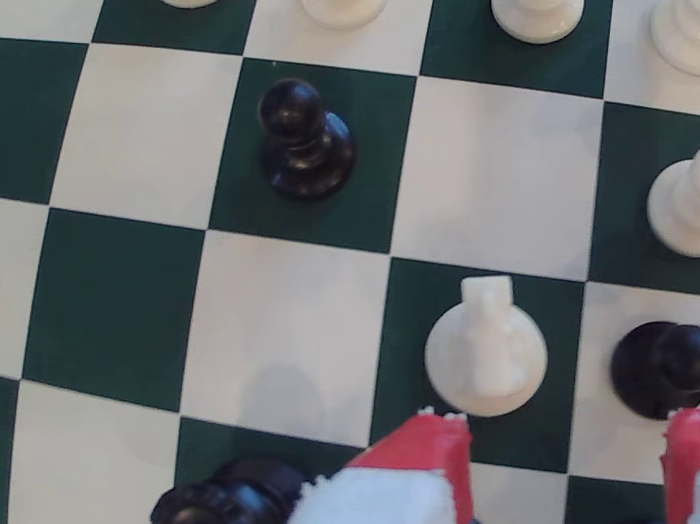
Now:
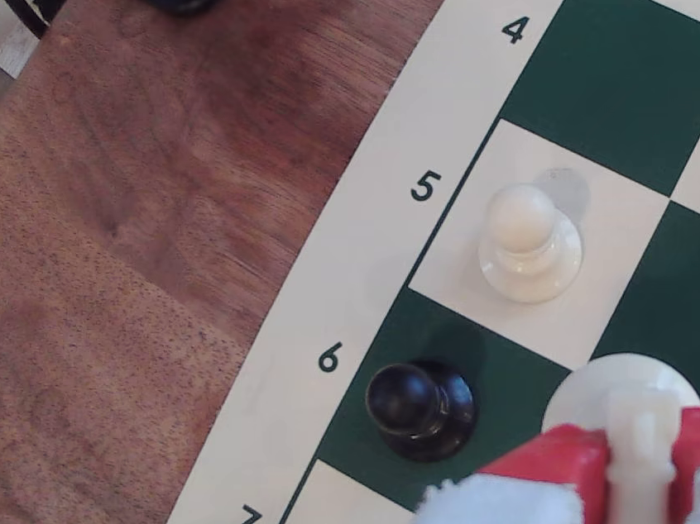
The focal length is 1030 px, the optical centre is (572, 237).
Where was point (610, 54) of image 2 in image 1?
out of view
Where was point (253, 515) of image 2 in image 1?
out of view
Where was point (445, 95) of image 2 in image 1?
out of view
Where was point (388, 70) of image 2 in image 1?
out of view
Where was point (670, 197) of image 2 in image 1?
[49, 205]
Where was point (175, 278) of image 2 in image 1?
out of view
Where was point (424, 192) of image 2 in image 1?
out of view
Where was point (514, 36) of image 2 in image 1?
out of view
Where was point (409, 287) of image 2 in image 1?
out of view
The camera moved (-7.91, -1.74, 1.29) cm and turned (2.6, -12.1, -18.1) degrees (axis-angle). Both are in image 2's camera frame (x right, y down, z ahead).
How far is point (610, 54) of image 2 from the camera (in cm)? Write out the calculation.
Same point in image 1: out of view, so can't triangulate
Estimated depth ≈ 19.9 cm
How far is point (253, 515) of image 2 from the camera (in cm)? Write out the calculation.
Same point in image 1: out of view, so can't triangulate
Estimated depth ≈ 17.7 cm
